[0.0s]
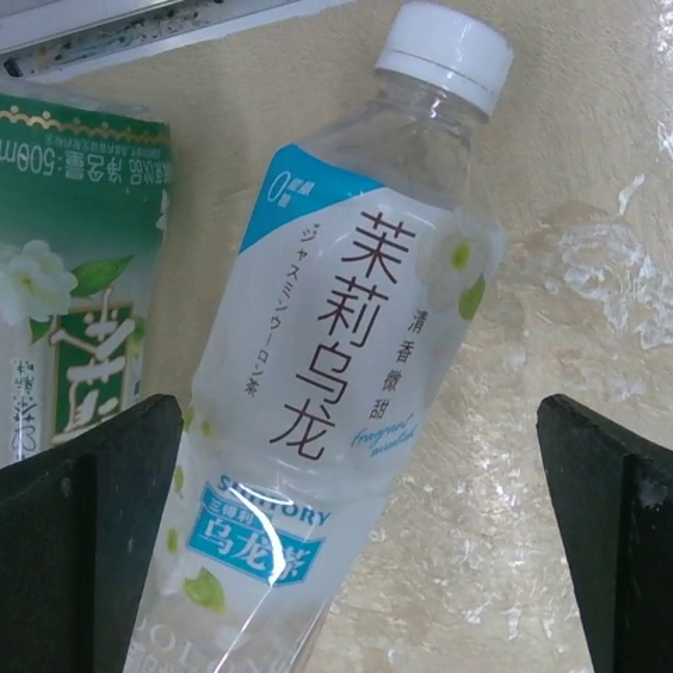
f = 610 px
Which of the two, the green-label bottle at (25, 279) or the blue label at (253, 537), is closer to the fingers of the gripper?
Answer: the blue label
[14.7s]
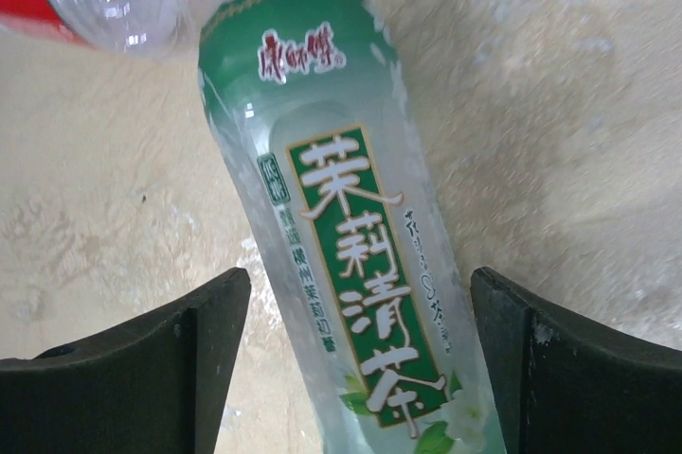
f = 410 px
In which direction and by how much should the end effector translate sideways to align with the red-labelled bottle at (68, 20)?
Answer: left by 10.0cm
